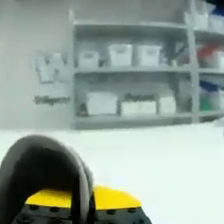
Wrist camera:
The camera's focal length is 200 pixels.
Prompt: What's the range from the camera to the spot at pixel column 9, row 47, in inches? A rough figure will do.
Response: Maybe 99 in.

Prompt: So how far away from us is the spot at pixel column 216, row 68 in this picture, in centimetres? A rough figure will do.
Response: Looks like 254 cm.

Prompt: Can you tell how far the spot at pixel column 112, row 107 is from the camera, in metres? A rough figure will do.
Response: Roughly 2.48 m from the viewpoint.

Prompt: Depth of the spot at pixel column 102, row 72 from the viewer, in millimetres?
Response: The camera is 2193 mm from the spot at pixel column 102, row 72.

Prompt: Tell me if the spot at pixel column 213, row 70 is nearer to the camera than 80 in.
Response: nope

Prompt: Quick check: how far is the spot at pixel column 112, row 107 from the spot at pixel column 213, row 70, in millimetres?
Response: They're about 1448 mm apart.

